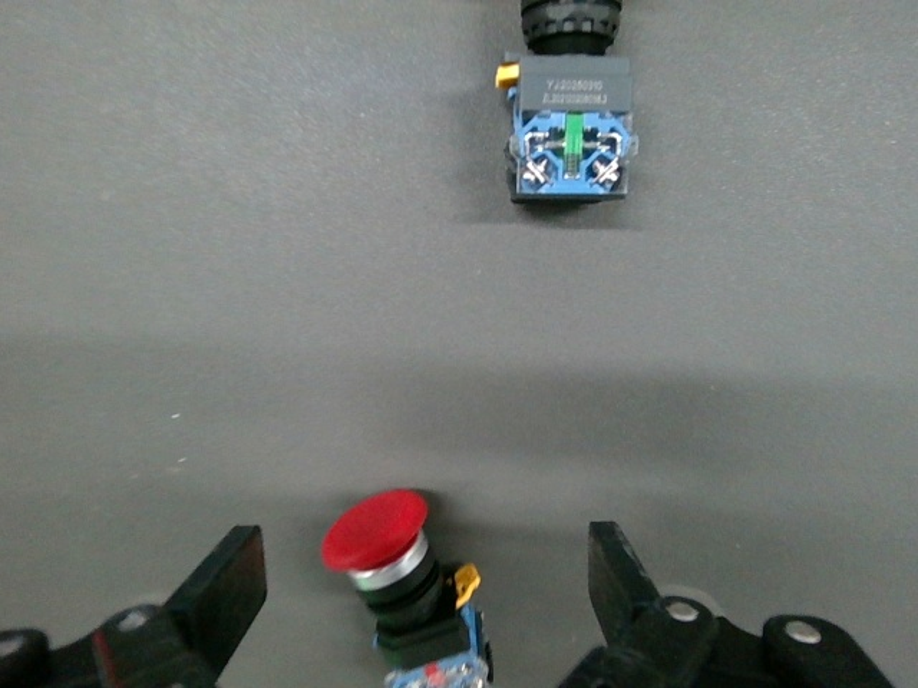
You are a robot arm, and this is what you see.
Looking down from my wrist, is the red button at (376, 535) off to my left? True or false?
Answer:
True.
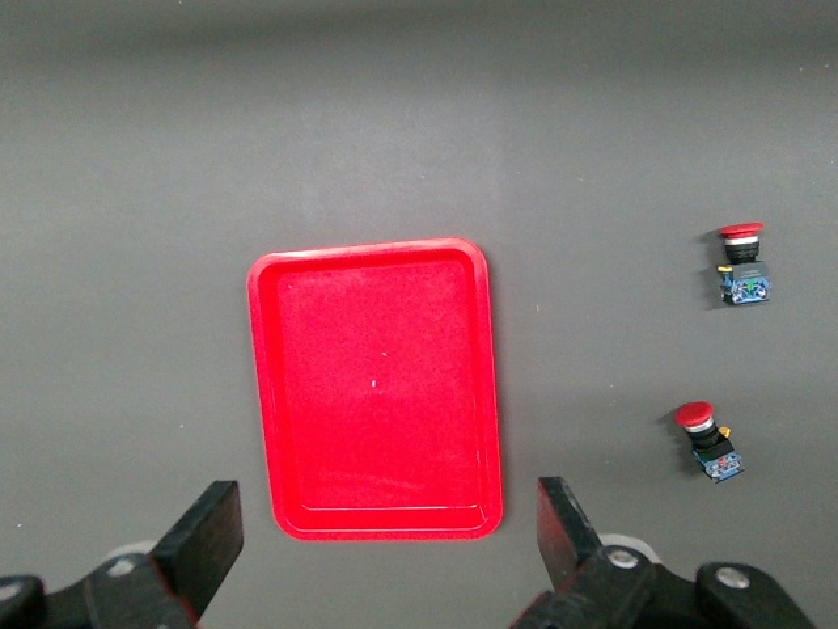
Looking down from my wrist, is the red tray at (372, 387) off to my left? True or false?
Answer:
True.
